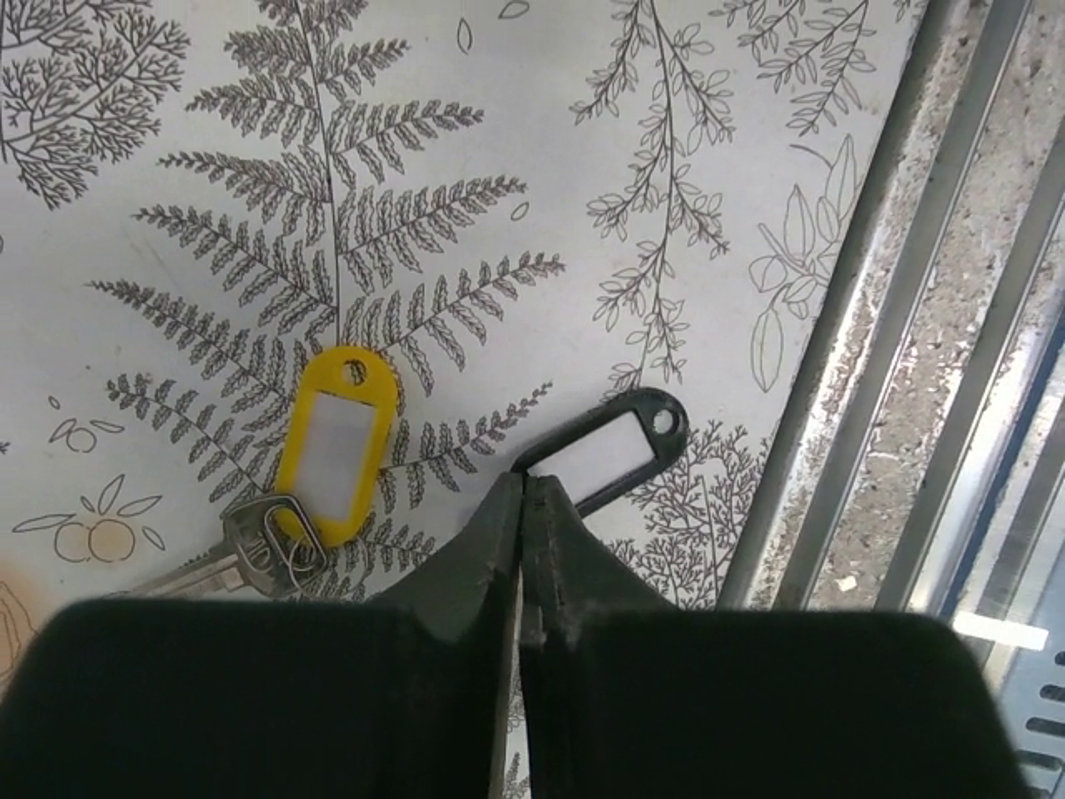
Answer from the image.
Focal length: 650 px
If this image were mirrored left-to-right, would the black tag seen at (606, 448) then be to the right or left of the key seen at (245, 550)?
[A] left
[B] right
Answer:
A
From the viewpoint of someone looking back toward the camera, is the black tag seen at (606, 448) left of the key seen at (245, 550)?
[A] no
[B] yes
Answer:
B
Would turning the camera left swing it toward or away from the yellow tag seen at (335, 443)?
[A] toward
[B] away from
Answer:
A
